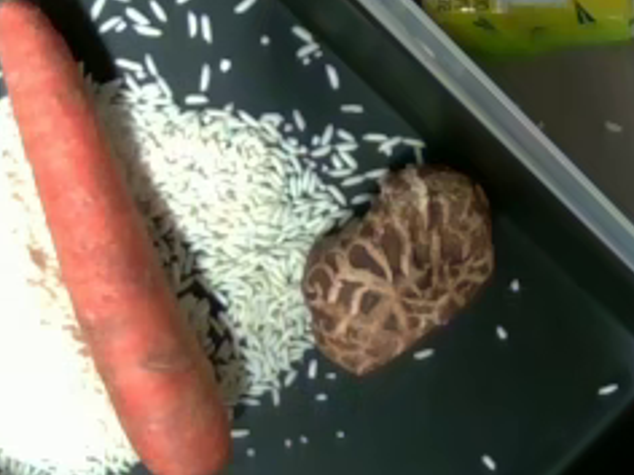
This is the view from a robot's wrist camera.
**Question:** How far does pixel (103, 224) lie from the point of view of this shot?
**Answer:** It's about 22.3 cm away.

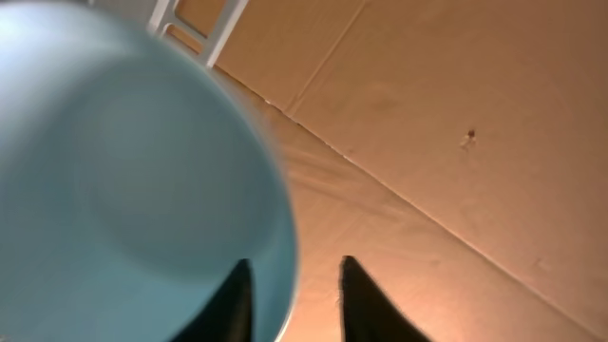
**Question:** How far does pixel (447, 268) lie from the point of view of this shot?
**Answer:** It's about 45.1 cm away.

